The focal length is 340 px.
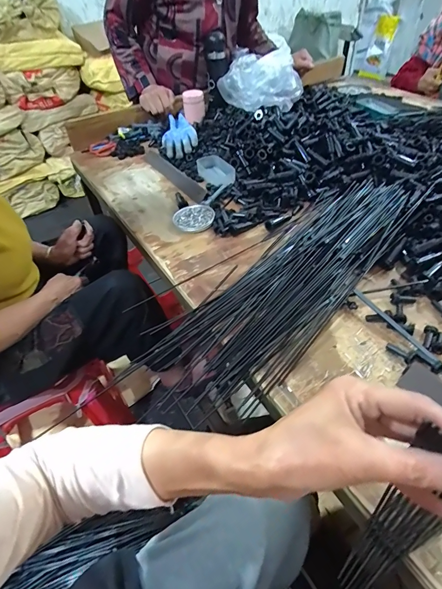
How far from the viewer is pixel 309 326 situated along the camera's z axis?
19.93 inches

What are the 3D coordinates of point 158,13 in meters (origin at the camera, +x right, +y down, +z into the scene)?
(-0.178, -0.808, 0.985)

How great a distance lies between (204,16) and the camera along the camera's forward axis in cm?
100.1

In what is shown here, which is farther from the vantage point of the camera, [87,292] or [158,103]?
[158,103]

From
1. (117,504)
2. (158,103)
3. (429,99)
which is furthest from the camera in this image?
(429,99)

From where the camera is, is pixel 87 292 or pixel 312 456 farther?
pixel 87 292

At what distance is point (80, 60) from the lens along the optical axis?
1.80 m

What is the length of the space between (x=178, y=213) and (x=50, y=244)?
14.62 inches

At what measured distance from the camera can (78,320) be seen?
69.9 cm

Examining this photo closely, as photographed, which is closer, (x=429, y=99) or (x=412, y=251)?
(x=412, y=251)

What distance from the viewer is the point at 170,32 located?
104.5cm

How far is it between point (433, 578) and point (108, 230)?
832mm

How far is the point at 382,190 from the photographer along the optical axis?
678 mm

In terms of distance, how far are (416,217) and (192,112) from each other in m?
0.73

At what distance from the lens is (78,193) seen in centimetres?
222.3

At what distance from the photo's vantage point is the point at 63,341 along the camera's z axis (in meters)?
0.70

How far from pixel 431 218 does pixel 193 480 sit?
1.964 feet

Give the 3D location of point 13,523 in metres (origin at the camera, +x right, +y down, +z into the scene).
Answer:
(-0.160, 0.176, 0.264)

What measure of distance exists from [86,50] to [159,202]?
1.42 metres

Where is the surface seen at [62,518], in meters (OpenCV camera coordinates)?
(-0.151, 0.214, 0.328)

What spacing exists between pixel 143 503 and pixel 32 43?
218.6 cm

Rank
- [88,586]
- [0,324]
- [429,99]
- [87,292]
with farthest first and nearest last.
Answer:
[429,99] → [87,292] → [0,324] → [88,586]

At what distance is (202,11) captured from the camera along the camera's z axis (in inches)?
39.04
